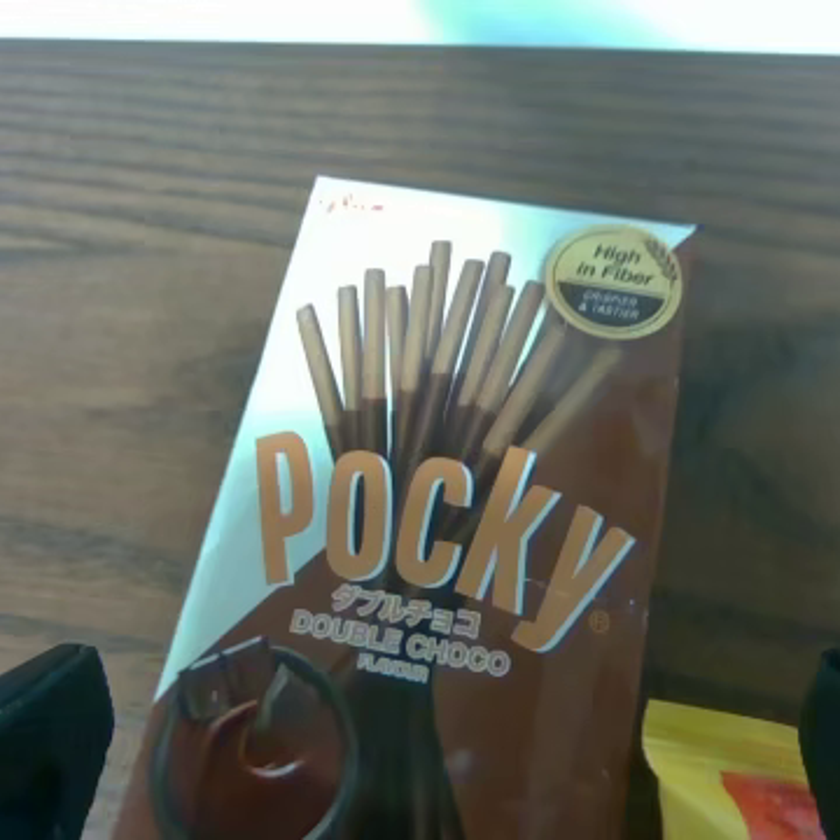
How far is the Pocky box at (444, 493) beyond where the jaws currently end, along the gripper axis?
Something like 37 mm.
